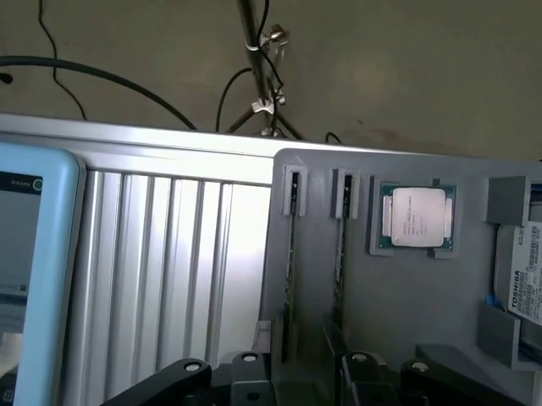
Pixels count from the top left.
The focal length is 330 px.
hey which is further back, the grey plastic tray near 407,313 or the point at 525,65 the point at 525,65
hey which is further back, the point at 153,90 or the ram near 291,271 the point at 153,90
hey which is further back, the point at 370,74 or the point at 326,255 the point at 370,74
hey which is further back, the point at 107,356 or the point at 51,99 the point at 51,99
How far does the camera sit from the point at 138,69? about 111.5 cm
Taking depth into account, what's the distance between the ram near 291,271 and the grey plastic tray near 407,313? about 9.4 cm
